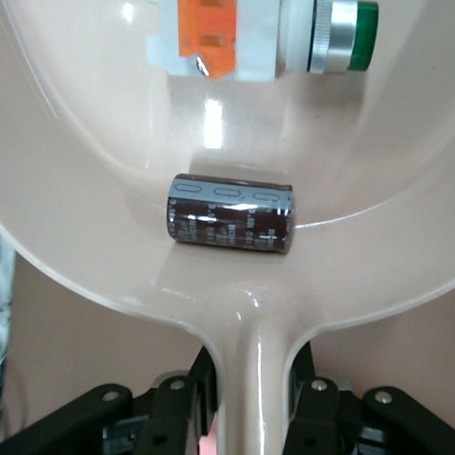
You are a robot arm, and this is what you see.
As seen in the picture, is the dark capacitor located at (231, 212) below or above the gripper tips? The dark capacitor located at (231, 212) appears above the gripper tips in the picture.
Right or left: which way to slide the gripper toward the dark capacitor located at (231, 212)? Left, I think.
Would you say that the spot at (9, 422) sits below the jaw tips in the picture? Yes.
